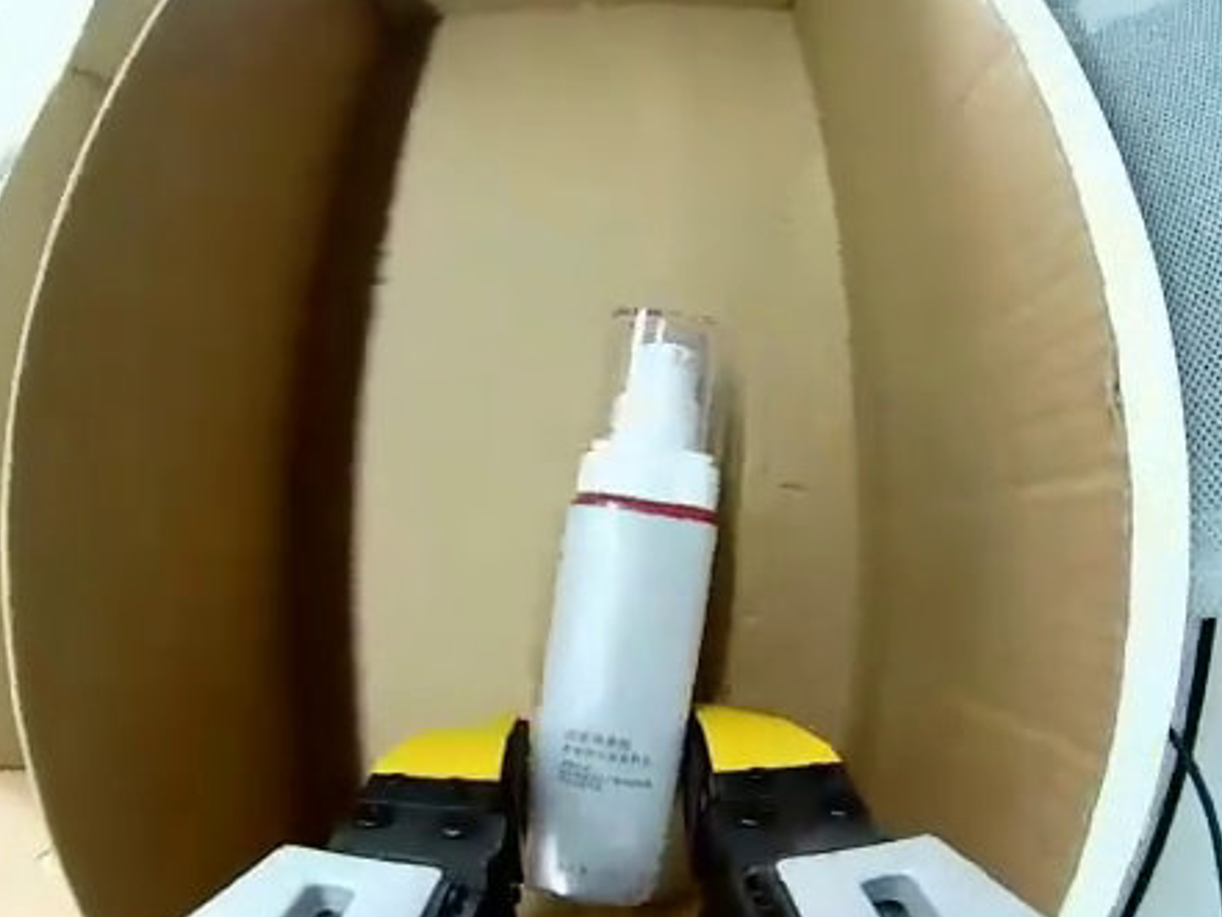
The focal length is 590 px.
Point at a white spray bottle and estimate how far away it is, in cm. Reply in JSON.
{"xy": [630, 638], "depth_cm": 10.1}
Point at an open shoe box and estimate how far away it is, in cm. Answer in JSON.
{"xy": [1004, 353], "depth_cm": 7.5}
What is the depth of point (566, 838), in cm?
9.0
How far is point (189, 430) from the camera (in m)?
0.099
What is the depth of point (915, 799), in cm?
8.9
